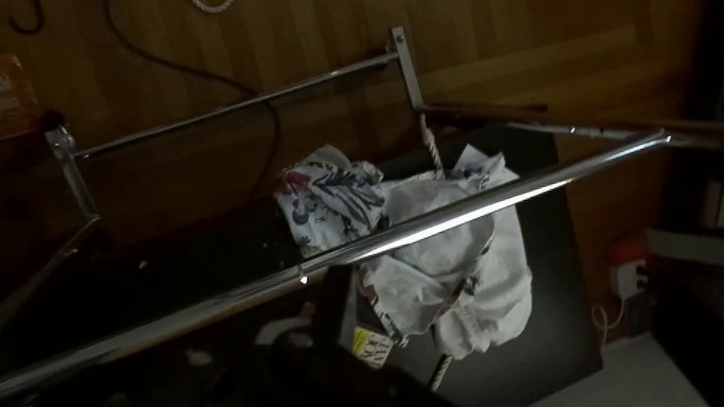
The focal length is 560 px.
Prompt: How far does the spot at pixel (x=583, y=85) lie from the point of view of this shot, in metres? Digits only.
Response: 1.4

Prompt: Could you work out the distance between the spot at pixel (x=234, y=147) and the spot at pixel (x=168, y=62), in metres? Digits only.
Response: 0.2

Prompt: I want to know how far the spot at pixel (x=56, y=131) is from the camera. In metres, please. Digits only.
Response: 1.1

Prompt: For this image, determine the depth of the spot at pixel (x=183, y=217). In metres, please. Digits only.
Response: 1.2

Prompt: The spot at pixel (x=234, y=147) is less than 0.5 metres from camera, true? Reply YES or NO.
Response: NO

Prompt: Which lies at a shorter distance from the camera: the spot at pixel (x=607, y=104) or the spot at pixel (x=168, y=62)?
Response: spot at pixel (x=168, y=62)

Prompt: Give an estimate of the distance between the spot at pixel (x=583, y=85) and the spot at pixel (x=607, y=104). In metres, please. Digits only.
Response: 0.1

